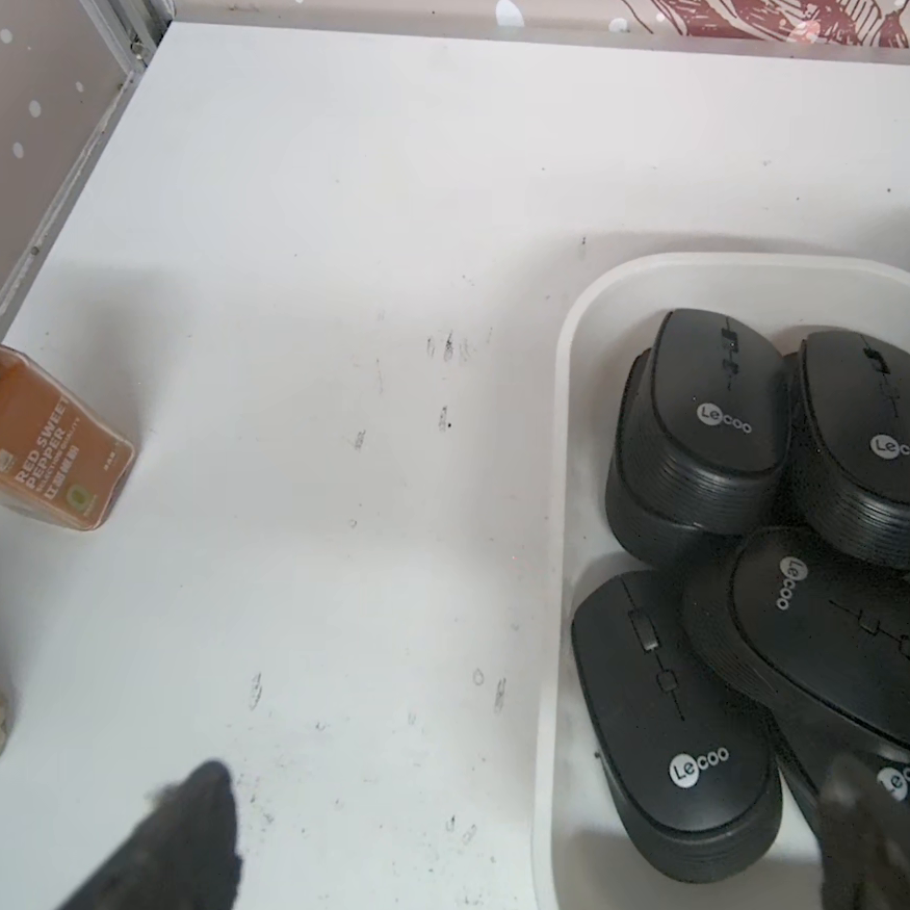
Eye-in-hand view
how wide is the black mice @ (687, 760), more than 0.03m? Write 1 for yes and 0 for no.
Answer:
1
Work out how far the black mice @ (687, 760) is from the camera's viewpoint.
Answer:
About 9in from the camera.
